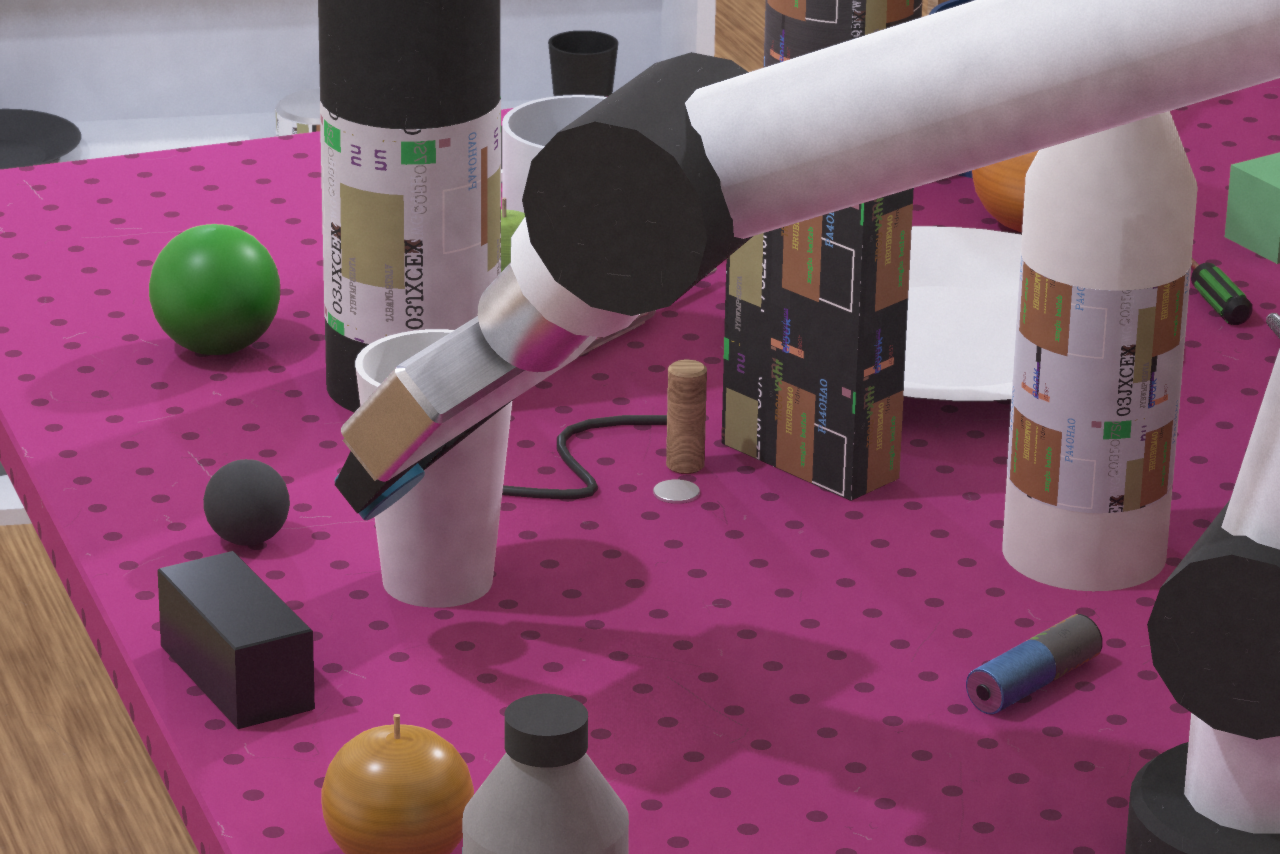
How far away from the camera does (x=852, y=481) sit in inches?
73.08

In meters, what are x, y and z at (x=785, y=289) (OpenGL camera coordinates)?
(0.069, 0.065, -1.849)

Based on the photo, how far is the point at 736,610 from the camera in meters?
1.76

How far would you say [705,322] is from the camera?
2.04m

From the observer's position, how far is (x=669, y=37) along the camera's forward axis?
3716 mm

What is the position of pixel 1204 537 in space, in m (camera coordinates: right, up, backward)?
(0.219, -0.043, -1.516)

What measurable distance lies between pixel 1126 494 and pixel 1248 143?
57.3cm

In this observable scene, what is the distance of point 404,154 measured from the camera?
6.134ft

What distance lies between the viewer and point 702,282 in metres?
2.09

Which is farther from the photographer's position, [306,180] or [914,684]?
[306,180]

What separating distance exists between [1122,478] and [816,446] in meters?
0.17

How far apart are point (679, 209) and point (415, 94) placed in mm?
424

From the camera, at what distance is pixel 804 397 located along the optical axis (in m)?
1.86

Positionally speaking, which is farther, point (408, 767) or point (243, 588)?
point (243, 588)

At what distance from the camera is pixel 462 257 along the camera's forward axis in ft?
6.24

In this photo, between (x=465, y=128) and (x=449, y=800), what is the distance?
1.461 ft

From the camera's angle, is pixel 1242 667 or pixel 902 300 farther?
pixel 902 300

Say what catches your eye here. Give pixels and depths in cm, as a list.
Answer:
- cylinder (686, 416): 187.0 cm
